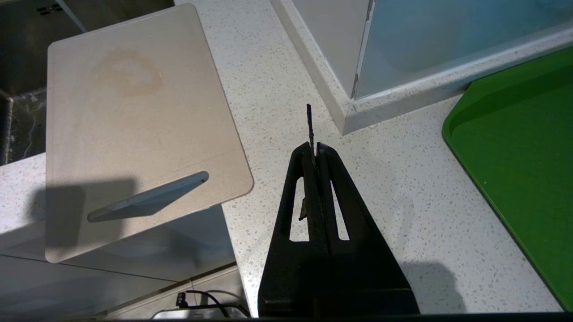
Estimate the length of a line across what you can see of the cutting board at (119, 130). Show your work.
Physical span ~ 24.7 cm
Edges: (46, 155), (225, 96)
Span in pixels = sqrt((225 - 46)**2 + (155 - 96)**2) = 188 px
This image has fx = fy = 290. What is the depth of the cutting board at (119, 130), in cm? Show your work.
Distance = focal length * physical span / span in pixels = 290 * 24.7 / 188 = 38.1 cm
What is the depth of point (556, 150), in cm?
34.9
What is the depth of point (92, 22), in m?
0.668
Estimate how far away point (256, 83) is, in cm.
42.7
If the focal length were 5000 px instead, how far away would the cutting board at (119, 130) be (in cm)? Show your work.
Distance = focal length * physical span / span in pixels = 5000 * 24.7 / 188 = 656.9 cm
